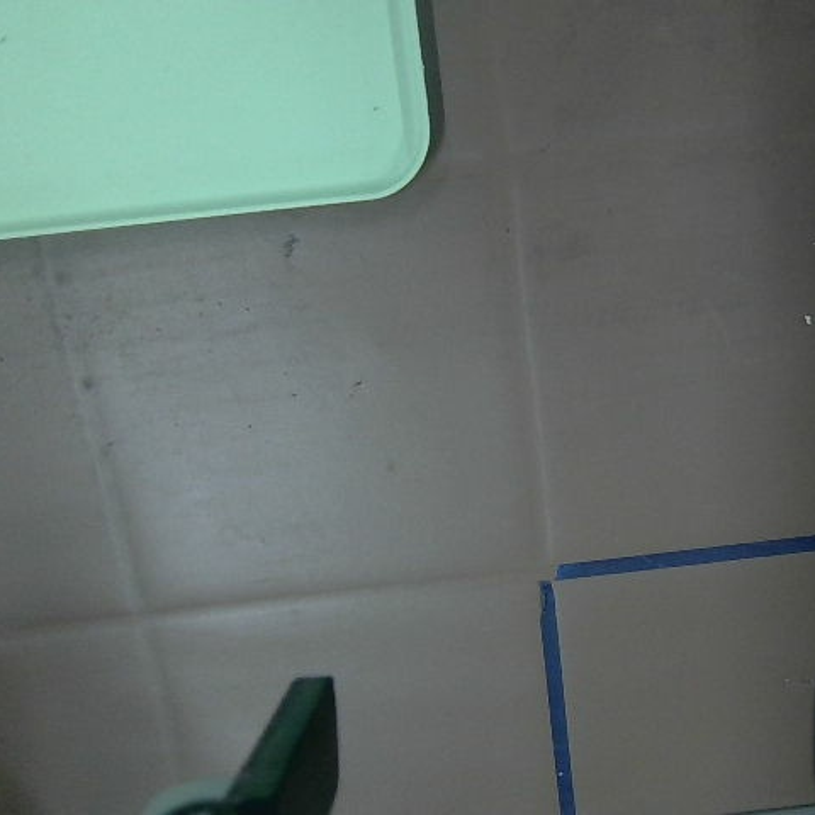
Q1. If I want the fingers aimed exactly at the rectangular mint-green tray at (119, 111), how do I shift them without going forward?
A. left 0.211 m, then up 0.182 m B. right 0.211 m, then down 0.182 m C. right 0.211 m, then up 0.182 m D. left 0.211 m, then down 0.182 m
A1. A.

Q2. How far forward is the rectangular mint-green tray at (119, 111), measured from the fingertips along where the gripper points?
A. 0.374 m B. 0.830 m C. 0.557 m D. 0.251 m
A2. D.

